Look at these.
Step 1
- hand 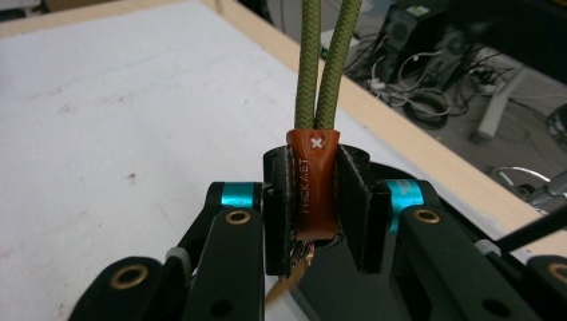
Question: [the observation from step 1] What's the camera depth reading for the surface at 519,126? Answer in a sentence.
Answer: It's roughly 60.7 inches from the lens.

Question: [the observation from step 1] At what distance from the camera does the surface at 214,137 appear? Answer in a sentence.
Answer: The surface at 214,137 sits about 12.5 inches away.

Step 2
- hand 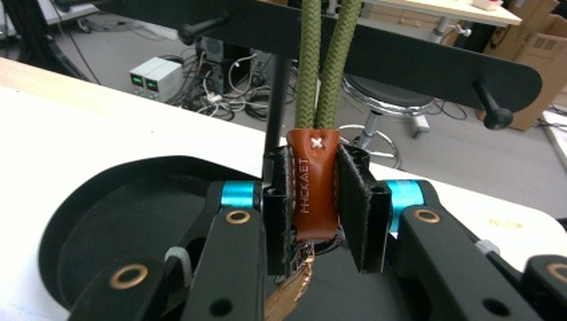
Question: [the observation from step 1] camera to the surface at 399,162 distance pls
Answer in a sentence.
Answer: I'd say 12.8 inches.

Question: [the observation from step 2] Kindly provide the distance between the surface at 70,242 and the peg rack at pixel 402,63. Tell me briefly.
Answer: Close to 11.1 inches.

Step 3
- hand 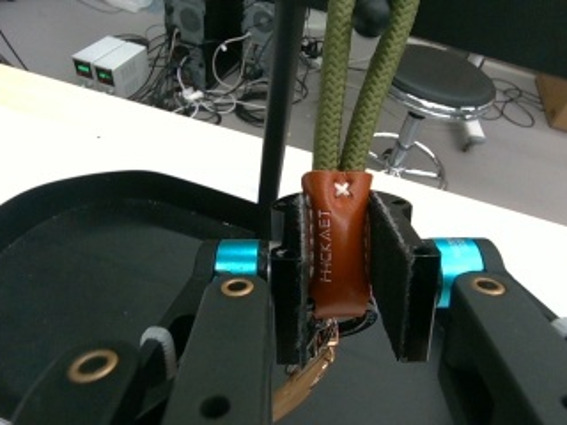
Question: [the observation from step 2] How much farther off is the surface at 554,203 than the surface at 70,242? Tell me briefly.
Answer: 48.7 inches behind.

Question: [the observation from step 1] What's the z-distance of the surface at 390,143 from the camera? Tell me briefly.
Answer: About 14.5 inches.

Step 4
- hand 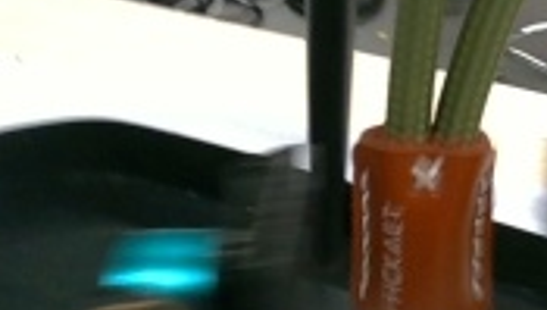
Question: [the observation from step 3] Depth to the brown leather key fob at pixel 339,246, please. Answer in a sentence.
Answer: I'd say 3.4 inches.

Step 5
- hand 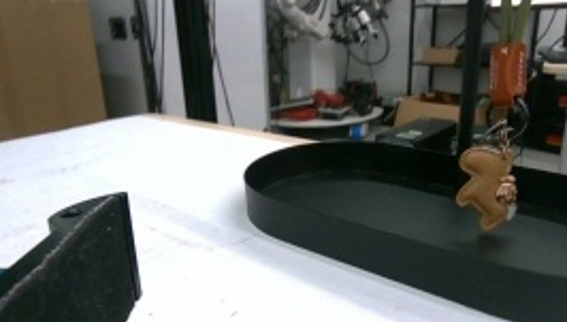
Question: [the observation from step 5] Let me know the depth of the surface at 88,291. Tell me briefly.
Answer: 3.0 inches from the camera.

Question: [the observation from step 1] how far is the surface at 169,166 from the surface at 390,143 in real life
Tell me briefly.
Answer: Just about 10.4 inches.

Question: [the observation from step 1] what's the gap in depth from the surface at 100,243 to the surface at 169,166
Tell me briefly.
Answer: 2.2 inches.

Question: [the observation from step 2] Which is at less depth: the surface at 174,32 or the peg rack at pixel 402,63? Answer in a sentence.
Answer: The peg rack at pixel 402,63 is closer to the camera.

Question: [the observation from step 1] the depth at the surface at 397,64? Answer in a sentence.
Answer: The camera is 60.2 inches from the surface at 397,64.

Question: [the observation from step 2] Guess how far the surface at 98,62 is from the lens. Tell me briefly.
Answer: 70.0 inches.

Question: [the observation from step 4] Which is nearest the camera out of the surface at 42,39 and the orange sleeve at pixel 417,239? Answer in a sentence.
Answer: Pretty sure it's the orange sleeve at pixel 417,239.

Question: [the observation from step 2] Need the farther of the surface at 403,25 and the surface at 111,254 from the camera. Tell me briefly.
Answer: The surface at 403,25.

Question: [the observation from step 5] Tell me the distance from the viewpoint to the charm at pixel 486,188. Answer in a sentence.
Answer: I'd say 10.4 inches.

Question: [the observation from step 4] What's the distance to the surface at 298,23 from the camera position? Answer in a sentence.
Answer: I'd say 59.6 inches.

